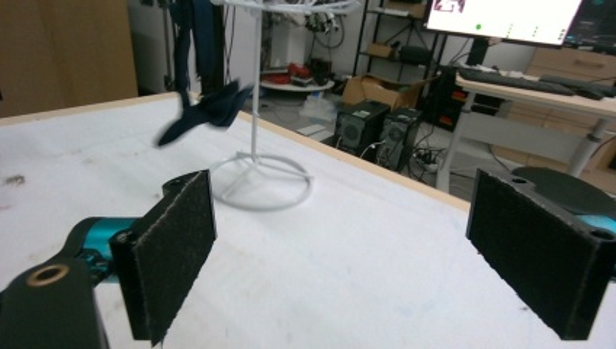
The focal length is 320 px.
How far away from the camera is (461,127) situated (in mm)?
1698

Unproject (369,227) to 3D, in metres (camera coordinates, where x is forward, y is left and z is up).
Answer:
(0.353, -0.069, -0.060)

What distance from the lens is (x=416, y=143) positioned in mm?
2405

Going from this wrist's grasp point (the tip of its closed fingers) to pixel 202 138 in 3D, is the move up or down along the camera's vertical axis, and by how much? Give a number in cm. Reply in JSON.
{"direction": "up", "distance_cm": 6.3}

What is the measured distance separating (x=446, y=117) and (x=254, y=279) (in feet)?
9.29

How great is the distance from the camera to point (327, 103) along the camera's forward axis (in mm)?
2904

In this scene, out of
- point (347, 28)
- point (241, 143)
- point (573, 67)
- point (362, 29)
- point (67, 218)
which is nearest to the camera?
point (67, 218)

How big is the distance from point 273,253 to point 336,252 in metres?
0.06

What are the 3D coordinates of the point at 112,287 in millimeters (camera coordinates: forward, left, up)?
(246, 153, -89)

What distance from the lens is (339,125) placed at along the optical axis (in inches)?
67.87

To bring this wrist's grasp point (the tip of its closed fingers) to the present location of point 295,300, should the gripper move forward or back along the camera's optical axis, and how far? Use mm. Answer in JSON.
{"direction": "forward", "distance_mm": 144}

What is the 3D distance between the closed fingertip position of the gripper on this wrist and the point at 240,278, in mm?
190

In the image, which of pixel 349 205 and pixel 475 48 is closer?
pixel 349 205

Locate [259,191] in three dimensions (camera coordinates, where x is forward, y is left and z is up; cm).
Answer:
(39.2, 6.0, -2.1)

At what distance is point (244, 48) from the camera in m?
2.39

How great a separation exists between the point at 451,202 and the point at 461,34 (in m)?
1.40

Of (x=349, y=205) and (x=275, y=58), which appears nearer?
(x=349, y=205)

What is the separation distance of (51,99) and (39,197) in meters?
1.83

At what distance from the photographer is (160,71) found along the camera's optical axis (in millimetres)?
2299

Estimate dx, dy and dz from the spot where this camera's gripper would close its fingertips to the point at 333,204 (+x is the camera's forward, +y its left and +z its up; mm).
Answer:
(272, -23, -30)

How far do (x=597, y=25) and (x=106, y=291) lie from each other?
190.7 cm

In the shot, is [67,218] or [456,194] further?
[456,194]

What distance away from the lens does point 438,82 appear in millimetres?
2646

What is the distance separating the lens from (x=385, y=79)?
122.71 inches

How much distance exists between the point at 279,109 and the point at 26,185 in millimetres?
2567

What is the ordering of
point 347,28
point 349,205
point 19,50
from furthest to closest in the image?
point 347,28 > point 19,50 > point 349,205

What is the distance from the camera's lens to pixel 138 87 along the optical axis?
8.204ft
